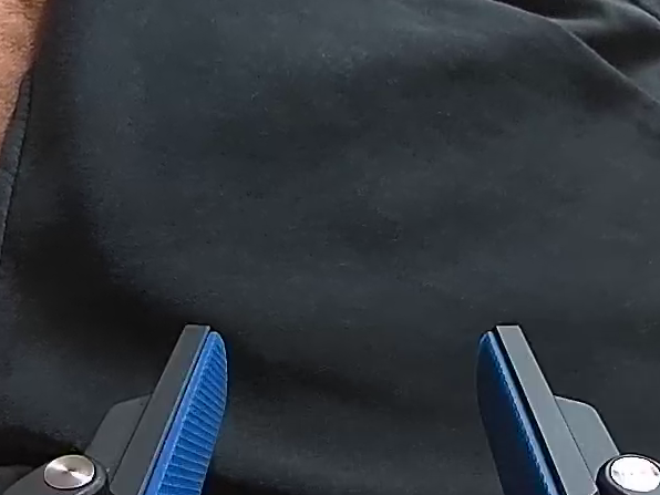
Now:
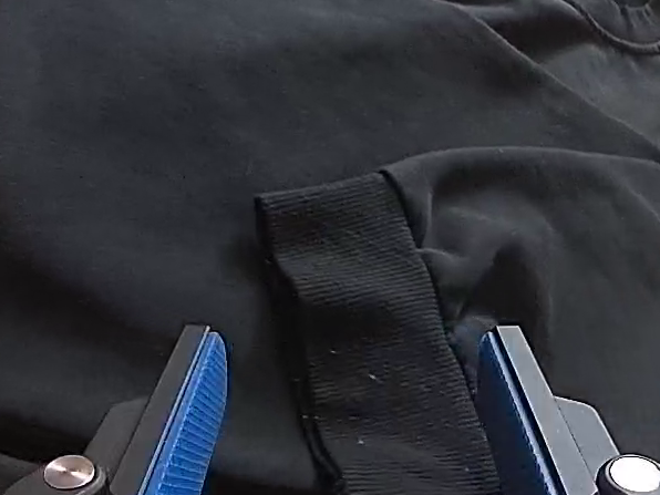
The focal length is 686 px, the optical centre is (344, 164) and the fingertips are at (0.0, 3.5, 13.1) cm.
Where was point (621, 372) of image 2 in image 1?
out of view
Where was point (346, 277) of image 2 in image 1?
[453, 299]
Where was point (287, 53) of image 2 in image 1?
[392, 69]
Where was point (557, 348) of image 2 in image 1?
[643, 362]
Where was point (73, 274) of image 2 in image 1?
[186, 306]
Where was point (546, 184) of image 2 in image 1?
[639, 199]
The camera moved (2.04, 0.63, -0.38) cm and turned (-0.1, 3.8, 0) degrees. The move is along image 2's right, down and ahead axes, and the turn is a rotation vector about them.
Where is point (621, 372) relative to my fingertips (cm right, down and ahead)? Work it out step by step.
Match in image 1: out of view, so can't triangulate
Estimated depth: about 22.9 cm
Right of the camera: about 10.2 cm
Down from the camera: about 7.6 cm
Offset = (right, down, depth) - fingertips = (10.2, 7.6, 22.9) - (0.0, 3.5, 13.1) = (10.2, 4.1, 9.8) cm
Would closing now pinch that exact spot? no
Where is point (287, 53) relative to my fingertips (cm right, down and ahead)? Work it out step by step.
Match in image 1: (392, 69)
Lens distortion: small
Corrected for the turn = (392, 69) rotated by (0.1, -3.8, 0) degrees = (346, 68)
Parallax in x = 346 - 287 = 59 px
Pixels from centre = 346 - 344 = 2 px
Depth = (focal length * move right - pixels from centre * move ahead) / parallax = (686 * 2.04 - 2 * (-0.38)) / 59 = (1399.44 - (-0.76)) / 59 = 1400.2 / 59 = 23.7 cm
Right of the camera = (x - centre x) * depth / focal length = (287 - 344) * 23.7 / 686 = -2.0 cm
Down from the camera = (y - centre y) * depth / focal length = (53 - 164) * 23.7 / 686 = -3.8 cm
Offset = (right, down, depth) - fingertips = (-2.0, -3.8, 23.7) - (0.0, 3.5, 13.1) = (-2.0, -7.3, 10.6) cm
Would closing now pinch that exact spot? no
